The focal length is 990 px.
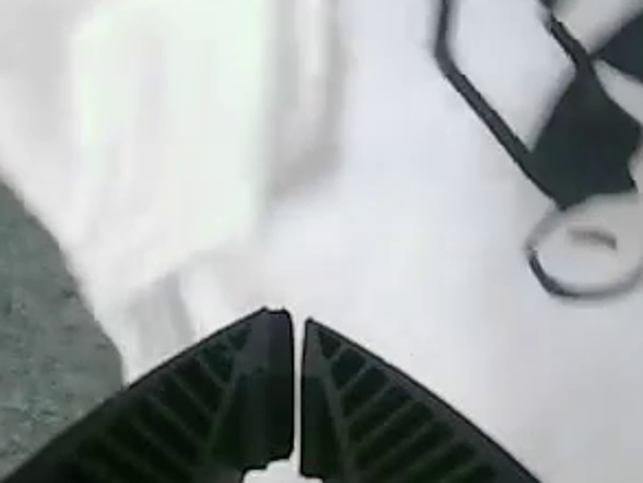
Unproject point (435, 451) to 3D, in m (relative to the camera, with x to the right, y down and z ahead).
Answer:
(0.012, 0.022, 0.106)

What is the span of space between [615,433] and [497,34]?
97mm

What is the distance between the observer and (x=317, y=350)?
0.127 meters

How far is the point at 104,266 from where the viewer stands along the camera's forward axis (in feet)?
0.668

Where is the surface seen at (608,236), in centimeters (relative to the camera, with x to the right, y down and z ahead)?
(5.8, -0.1, 19.8)

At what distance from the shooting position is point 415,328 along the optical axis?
8.23 inches

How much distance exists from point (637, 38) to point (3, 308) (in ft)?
0.457

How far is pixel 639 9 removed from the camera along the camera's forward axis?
177 millimetres

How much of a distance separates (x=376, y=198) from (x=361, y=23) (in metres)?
0.036

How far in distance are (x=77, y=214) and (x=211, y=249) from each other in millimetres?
27

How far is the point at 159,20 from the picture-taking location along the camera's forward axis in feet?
0.588

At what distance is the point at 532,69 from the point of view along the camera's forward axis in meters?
0.182

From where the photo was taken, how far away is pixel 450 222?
197mm

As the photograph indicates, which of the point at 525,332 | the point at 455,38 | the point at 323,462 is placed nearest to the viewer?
the point at 323,462

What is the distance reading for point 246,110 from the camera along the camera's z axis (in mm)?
187

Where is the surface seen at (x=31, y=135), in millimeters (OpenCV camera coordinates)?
(-55, -20, 190)

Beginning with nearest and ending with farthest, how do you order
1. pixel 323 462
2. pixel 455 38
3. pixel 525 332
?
pixel 323 462 → pixel 455 38 → pixel 525 332

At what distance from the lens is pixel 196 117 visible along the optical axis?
188 millimetres

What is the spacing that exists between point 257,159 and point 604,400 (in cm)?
9.3

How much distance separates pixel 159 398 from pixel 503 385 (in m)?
0.119

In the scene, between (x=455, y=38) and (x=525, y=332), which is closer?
(x=455, y=38)

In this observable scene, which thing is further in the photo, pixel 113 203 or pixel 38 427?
pixel 38 427

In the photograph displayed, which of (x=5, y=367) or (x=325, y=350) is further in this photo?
(x=5, y=367)
